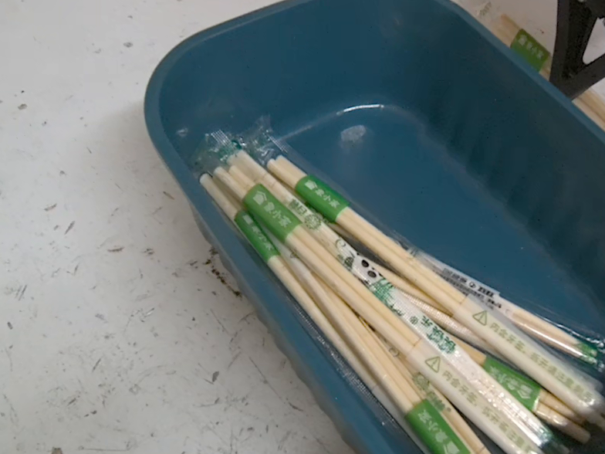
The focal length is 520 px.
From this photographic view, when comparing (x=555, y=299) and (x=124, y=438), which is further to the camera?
(x=555, y=299)

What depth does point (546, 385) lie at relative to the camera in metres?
0.216

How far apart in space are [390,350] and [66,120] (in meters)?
0.210

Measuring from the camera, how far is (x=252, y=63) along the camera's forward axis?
28.5 centimetres

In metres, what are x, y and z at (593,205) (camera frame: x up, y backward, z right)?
(0.009, -0.239, 0.139)

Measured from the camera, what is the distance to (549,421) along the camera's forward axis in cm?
21.2

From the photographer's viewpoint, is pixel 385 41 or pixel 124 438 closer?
pixel 124 438

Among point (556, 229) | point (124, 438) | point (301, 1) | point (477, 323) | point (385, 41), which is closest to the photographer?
point (124, 438)

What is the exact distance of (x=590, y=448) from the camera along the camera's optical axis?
203 mm

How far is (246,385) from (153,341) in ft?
0.148

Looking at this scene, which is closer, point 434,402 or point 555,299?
point 434,402

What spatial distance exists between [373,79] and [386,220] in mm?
91

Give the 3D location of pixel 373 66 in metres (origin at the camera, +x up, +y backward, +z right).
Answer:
(0.087, -0.323, 0.044)

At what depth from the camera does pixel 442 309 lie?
242mm

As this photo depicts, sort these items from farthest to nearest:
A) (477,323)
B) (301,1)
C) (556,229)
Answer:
(301,1) > (556,229) > (477,323)

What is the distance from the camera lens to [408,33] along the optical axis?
1.013 feet

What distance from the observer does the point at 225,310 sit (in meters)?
0.241

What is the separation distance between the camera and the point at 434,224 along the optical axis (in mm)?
279

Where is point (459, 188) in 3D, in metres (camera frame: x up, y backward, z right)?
(0.020, -0.293, 0.090)

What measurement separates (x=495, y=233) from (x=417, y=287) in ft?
0.200

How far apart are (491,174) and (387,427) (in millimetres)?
149

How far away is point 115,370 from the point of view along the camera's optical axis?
22.2 cm

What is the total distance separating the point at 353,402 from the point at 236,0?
29.4cm
